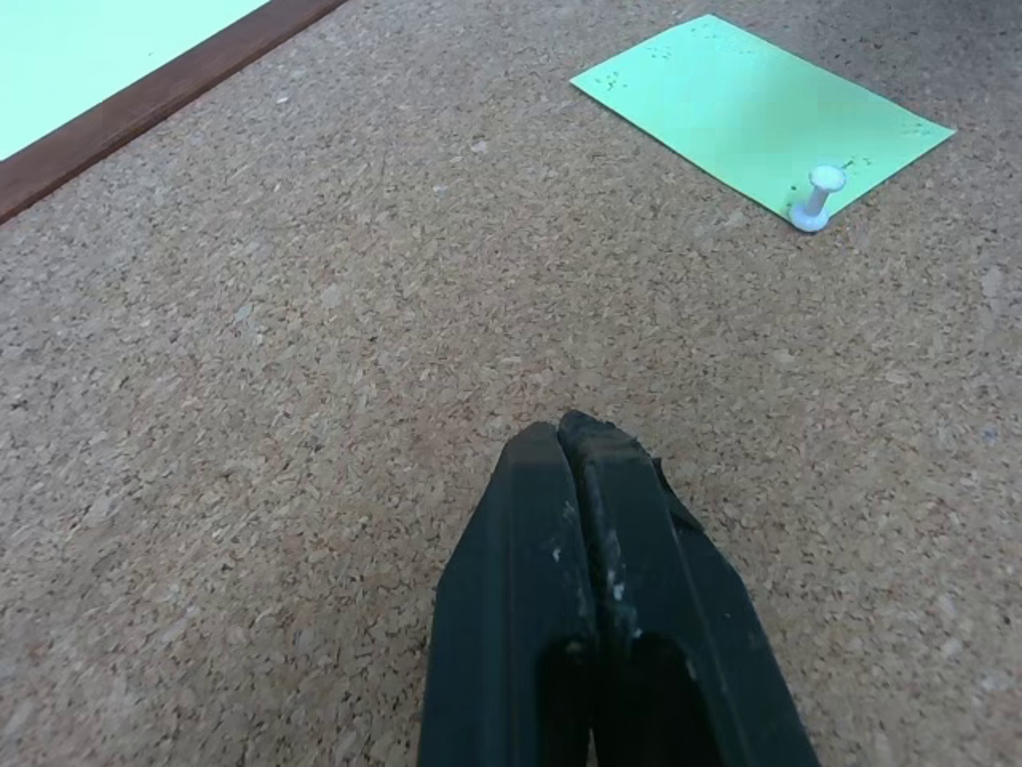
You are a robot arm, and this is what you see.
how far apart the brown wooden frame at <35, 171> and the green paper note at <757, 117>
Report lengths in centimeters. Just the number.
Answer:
17.6
